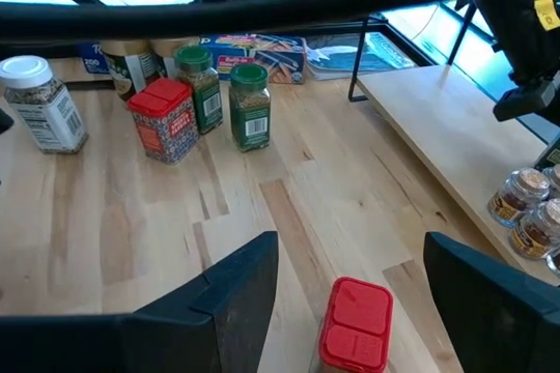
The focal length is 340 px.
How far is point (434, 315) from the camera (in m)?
0.339
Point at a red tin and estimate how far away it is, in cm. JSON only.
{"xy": [354, 323], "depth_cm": 24.1}
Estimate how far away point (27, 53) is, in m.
0.532
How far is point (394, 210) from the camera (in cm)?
42.4
